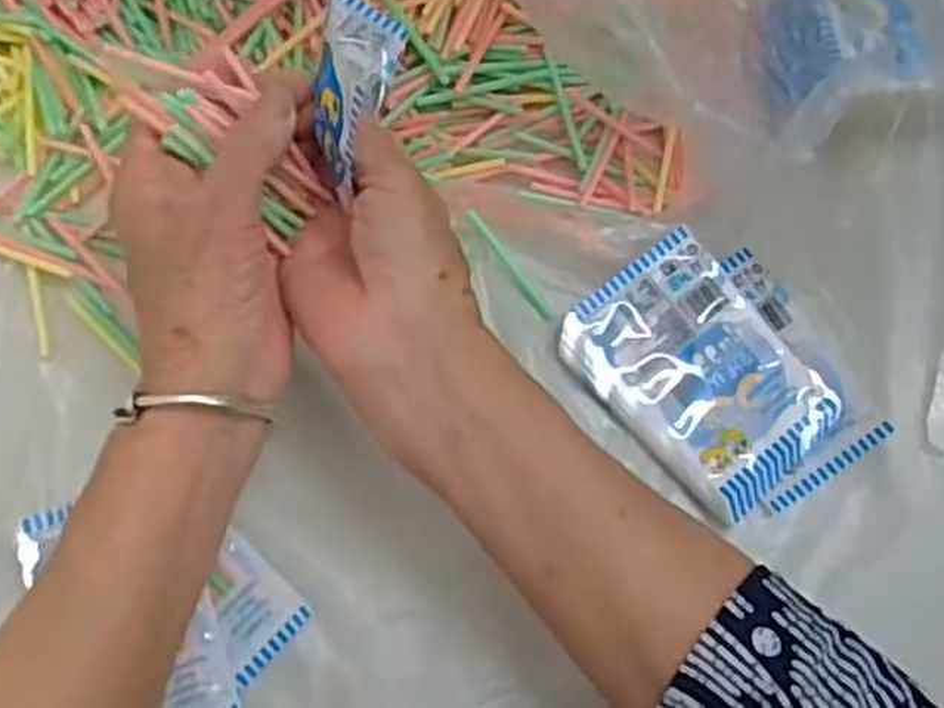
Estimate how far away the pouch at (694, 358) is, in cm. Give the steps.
Edge pixels: (610, 277), (794, 470)
Physical size: about 11.6 cm
Size in the image = sqrt((794 - 610)^2 + (470 - 277)^2) = 267 px
Focal length: about 940 px
Depth = focal length * physical size / size in the image = 940 * 11.6 / 267 = 40.8 cm
